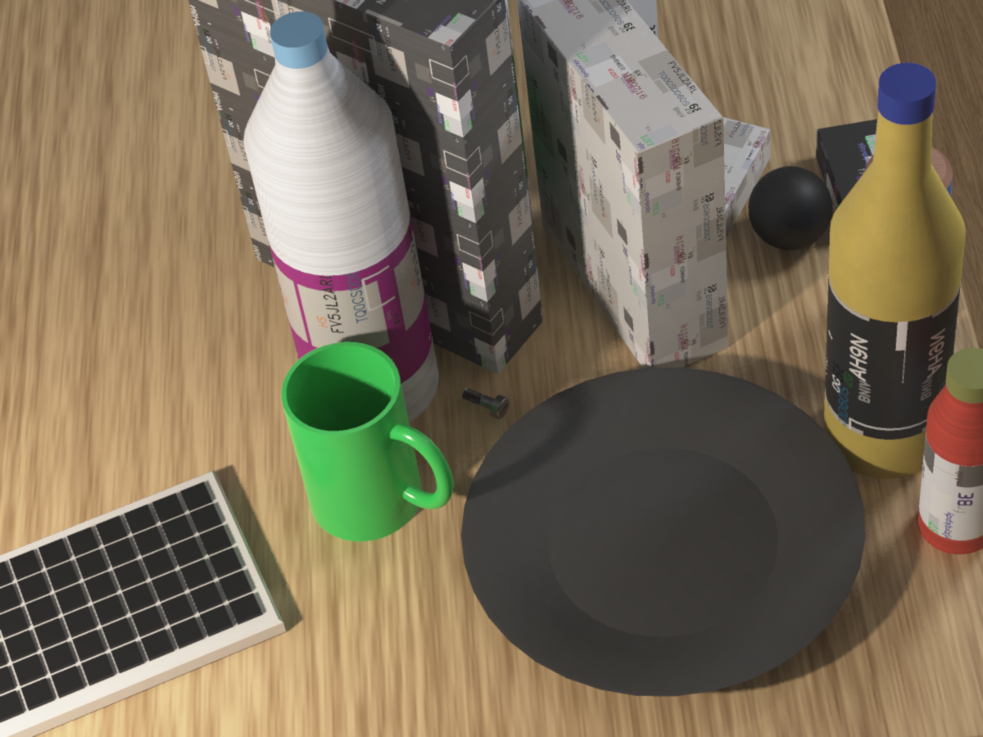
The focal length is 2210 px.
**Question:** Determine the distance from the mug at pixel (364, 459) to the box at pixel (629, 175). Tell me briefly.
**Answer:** Close to 0.2 m.

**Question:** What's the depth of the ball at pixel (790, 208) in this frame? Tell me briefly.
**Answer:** Close to 1.5 m.

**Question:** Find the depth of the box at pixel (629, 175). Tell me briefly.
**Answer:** The depth is 1.3 m.

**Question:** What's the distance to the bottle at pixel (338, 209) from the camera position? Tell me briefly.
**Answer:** Depth: 1.3 m.

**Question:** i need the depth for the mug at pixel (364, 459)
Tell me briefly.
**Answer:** About 1.3 m.

